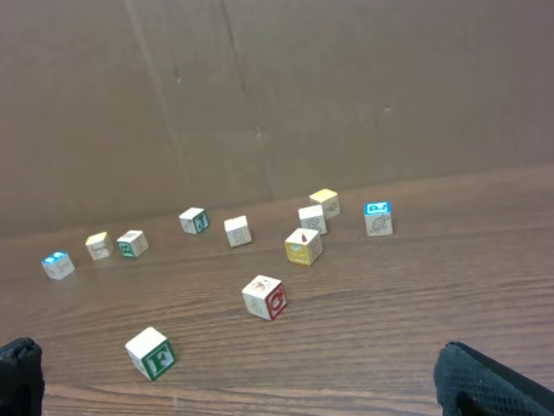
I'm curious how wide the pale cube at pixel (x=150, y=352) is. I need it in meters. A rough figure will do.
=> Just about 0.04 meters.
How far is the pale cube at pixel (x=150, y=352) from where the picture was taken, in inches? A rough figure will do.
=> It's roughly 14 inches from the lens.
